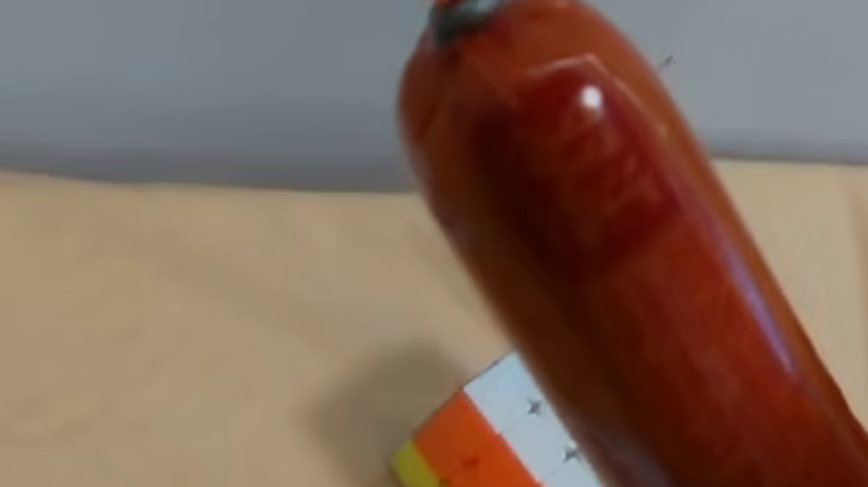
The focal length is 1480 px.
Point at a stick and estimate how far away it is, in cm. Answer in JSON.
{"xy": [637, 264], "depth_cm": 14.6}
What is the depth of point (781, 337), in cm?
15.8
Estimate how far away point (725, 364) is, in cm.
15.2
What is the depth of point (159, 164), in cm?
56.8
